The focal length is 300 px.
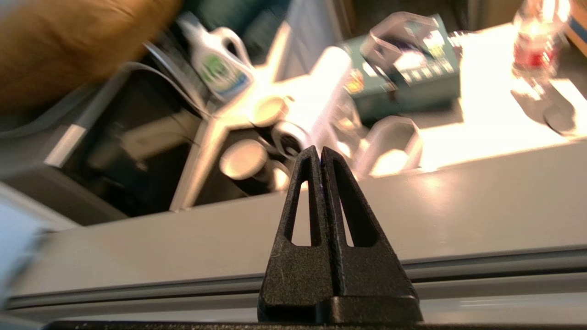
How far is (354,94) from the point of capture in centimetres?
59.8

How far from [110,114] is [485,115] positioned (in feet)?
2.353

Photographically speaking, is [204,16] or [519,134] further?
[204,16]

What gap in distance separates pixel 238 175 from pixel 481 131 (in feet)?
1.503

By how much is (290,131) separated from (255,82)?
0.548m

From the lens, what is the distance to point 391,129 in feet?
1.928

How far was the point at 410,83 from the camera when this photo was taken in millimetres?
563

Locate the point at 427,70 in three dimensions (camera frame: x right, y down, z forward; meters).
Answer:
(0.251, -0.182, 0.559)

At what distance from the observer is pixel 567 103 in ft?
1.660

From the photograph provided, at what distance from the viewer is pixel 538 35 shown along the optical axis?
0.470m

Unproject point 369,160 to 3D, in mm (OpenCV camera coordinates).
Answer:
(146, -11, 581)

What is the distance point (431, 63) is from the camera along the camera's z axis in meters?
0.564

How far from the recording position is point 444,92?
0.575 meters

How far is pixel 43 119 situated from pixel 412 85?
2.264 feet

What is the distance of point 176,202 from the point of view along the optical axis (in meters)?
0.682

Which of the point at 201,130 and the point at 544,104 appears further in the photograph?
the point at 201,130

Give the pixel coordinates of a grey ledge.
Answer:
(458, 210)
